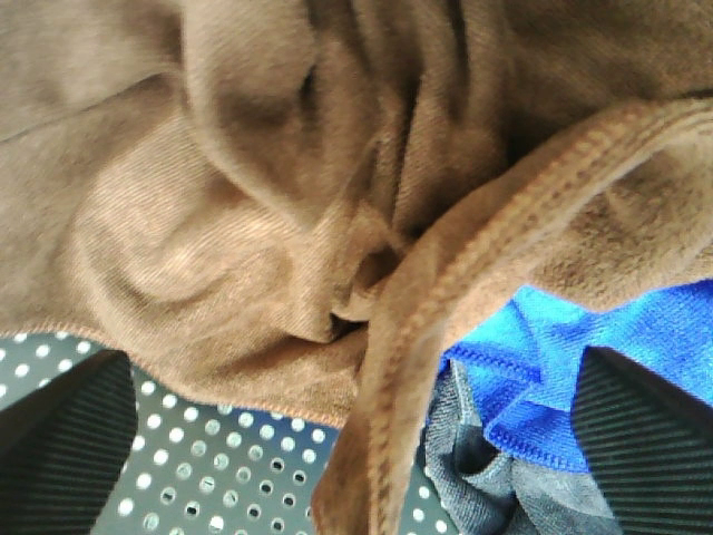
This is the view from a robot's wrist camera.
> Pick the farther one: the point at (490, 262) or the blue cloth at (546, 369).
The blue cloth at (546, 369)
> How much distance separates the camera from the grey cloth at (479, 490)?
0.235 meters
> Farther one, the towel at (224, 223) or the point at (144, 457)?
The point at (144, 457)
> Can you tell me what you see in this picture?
A crumpled brown cloth fills most of the view, with a bright blue cloth and a dark grey-blue one beside it on a grey surface full of holes, and dark ridged gripper fingers at both sides.
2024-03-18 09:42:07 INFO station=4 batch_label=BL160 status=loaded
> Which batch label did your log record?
The log recorded batch label BL160.
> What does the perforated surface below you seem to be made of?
It looks like painted metal, though it could be plastic.
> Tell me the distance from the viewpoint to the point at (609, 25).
0.129 meters
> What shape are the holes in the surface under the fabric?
Small and round
